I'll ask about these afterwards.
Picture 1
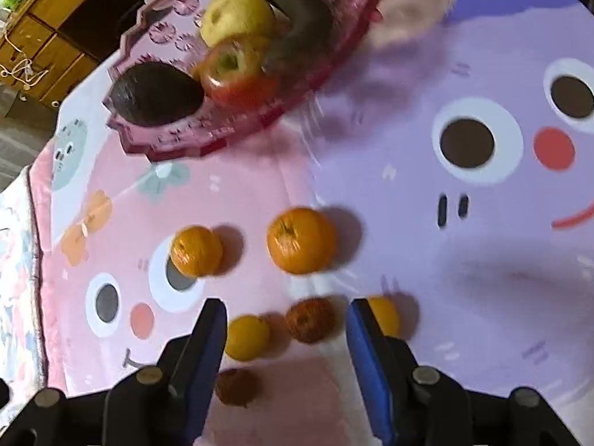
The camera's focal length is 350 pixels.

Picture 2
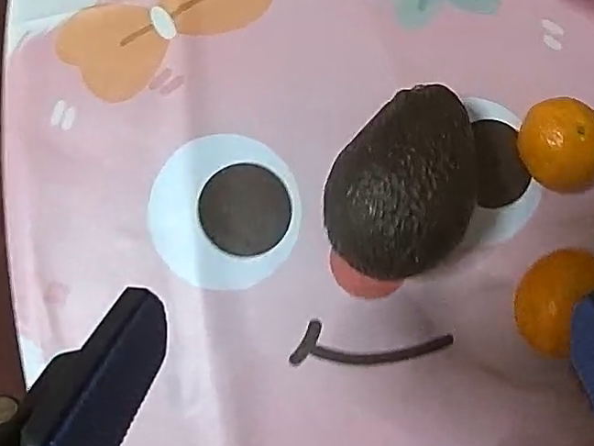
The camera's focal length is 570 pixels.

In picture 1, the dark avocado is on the left.
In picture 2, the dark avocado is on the right.
